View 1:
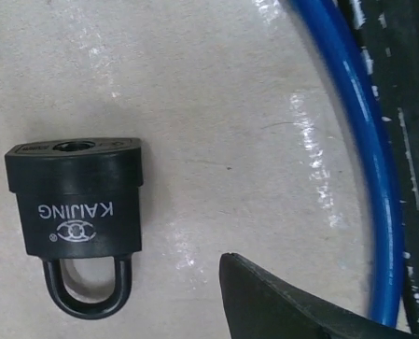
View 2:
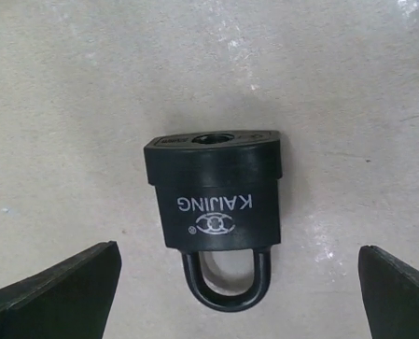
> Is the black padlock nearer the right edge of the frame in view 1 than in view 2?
no
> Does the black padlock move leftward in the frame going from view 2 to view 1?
yes
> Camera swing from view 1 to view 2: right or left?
left
